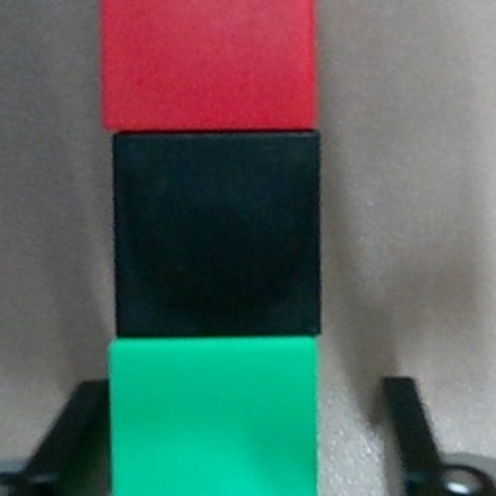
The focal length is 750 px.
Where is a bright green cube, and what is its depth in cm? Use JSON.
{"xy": [211, 415], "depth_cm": 12.0}
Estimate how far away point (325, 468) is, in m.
0.164
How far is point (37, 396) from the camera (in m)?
0.161
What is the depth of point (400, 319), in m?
0.164
